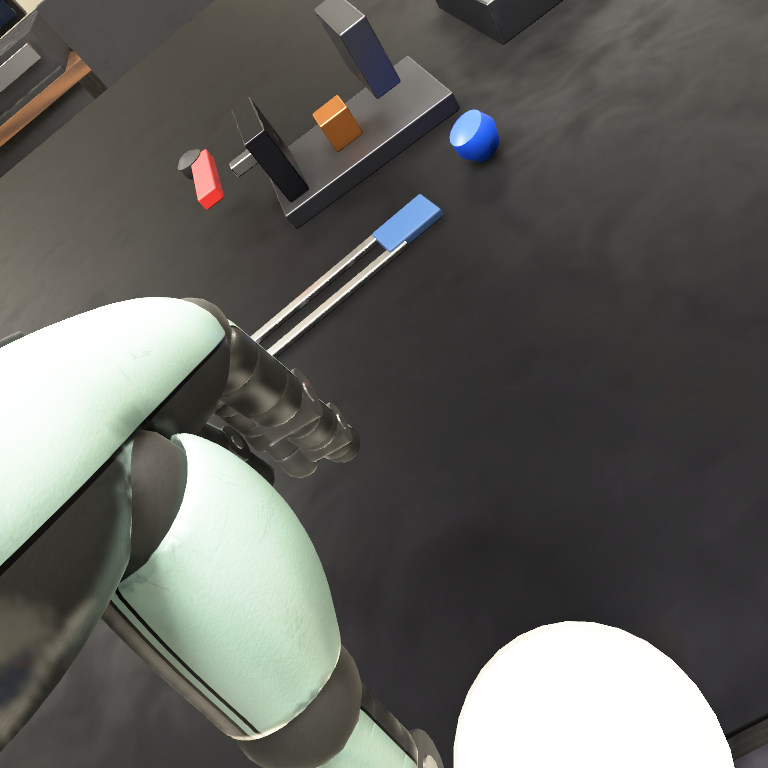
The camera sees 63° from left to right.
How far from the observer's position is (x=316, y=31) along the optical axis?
2.780ft

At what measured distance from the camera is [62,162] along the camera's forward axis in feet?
3.767

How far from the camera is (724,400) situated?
11.36 inches

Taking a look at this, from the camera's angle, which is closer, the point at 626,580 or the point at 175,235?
the point at 626,580

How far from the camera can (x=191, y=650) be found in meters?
0.086

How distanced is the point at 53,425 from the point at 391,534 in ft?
0.921

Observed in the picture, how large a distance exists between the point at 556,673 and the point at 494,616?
0.044 meters

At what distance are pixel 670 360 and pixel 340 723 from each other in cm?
26.9

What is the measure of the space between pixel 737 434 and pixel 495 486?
0.113 m

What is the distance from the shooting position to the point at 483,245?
433 mm

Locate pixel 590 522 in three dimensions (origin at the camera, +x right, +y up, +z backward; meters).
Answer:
(0.095, -0.064, -0.289)

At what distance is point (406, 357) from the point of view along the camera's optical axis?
410 mm

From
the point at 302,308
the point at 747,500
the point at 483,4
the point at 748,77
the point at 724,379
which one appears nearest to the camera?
the point at 747,500

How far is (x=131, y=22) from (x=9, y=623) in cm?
222.9

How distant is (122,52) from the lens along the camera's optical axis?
6.253 ft

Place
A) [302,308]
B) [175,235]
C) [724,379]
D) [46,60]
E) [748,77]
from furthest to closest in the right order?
[46,60] > [175,235] > [302,308] > [748,77] > [724,379]

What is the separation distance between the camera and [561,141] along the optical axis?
45.3cm

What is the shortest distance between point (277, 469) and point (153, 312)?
0.309 meters

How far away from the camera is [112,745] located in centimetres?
35.6

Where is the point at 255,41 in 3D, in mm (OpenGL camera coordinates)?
(-197, 524, -962)

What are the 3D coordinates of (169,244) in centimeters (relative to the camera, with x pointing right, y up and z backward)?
(-24.0, 15.6, -70.2)

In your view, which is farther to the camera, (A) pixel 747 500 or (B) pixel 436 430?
(B) pixel 436 430
